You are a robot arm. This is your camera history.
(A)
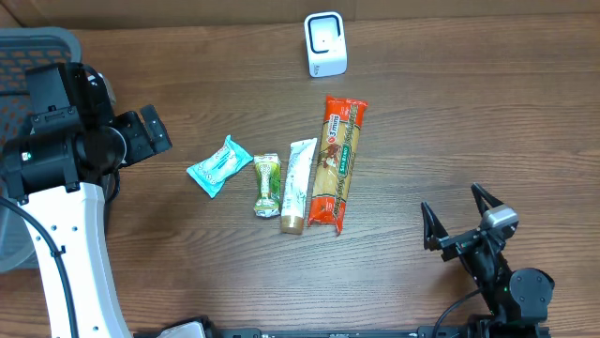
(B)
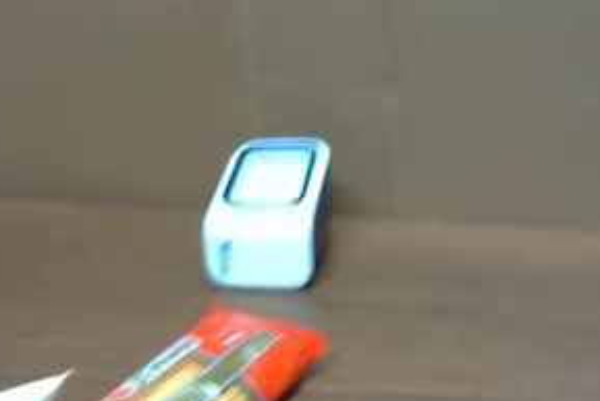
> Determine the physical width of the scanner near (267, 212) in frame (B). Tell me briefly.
About 96 millimetres across.
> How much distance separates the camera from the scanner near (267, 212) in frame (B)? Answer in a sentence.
That's 544 millimetres.
